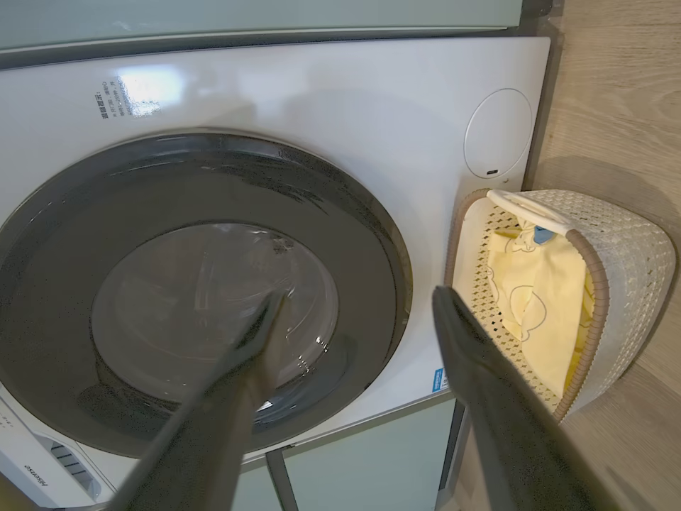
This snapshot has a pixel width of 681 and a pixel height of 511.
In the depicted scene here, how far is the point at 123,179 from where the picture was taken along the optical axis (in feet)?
1.05

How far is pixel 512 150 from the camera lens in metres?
0.46

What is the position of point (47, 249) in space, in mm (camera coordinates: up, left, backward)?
(6, 274, -330)

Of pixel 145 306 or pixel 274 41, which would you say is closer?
pixel 274 41

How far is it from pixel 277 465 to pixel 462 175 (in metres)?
0.58

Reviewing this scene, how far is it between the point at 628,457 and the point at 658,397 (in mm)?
118

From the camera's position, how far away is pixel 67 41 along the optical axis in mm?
273

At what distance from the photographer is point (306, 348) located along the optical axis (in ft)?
1.72

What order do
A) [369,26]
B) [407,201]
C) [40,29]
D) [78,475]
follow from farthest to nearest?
[78,475] → [407,201] → [369,26] → [40,29]

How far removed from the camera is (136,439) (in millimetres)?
465

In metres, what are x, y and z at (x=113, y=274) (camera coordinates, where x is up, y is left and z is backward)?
(-0.021, 0.246, -0.386)

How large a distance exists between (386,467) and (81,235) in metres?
0.72

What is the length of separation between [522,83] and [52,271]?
56.4cm

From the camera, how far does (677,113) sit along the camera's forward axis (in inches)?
12.39

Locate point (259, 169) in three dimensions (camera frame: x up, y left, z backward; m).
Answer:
(0.080, 0.076, -0.331)

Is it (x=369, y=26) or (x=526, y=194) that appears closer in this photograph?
(x=369, y=26)

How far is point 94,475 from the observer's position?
20.11 inches

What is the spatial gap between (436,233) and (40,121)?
0.44 metres

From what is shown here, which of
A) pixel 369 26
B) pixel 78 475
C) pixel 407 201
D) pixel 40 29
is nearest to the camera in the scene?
pixel 40 29

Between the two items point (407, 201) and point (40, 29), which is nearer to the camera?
point (40, 29)

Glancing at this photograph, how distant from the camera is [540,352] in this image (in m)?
0.37

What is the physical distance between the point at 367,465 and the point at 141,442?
0.45 meters

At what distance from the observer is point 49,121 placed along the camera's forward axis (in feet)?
0.96
